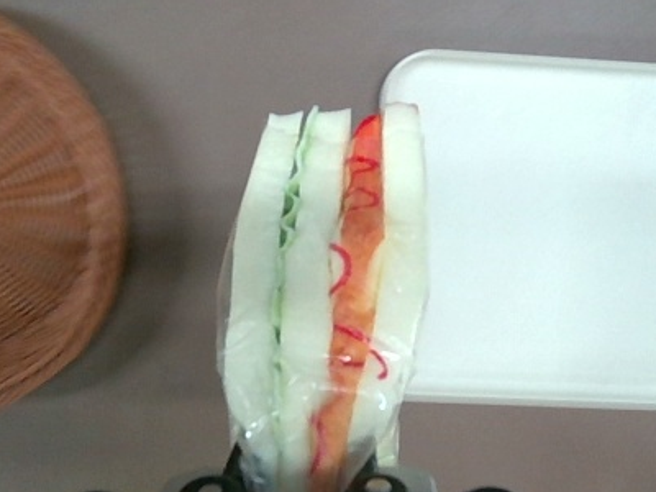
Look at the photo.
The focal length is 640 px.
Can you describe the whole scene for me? A sandwich in clear plastic wrap, possibly a toy one, is held by a dark gripper at the bottom of the view. Below it is a grayish-brown surface with a brown woven basket on the left and a white rectangular tray on the right.
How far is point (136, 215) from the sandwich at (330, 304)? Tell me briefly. Best guess: 38.2 cm.
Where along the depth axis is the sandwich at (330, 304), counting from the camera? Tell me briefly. The depth is 13.8 cm.
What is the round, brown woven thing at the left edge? It looks like a wicker basket.
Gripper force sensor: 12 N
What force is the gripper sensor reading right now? 12 N
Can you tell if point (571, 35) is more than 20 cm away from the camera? yes
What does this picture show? It shows a gripper holding a plastic-wrapped sandwich between a woven basket and a white tray.
